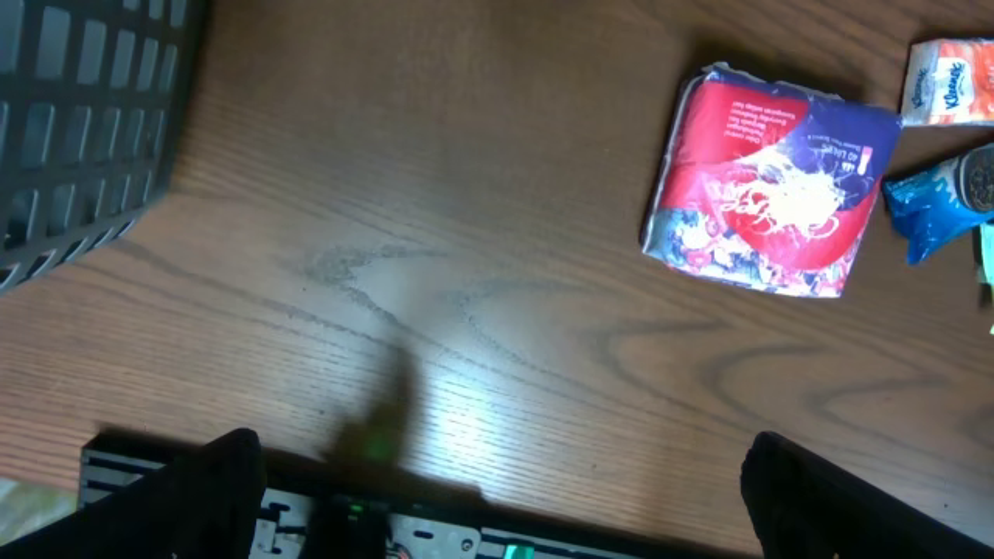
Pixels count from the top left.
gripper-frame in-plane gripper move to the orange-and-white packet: right: 11 in, then up: 2 in
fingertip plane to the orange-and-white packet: 11 in
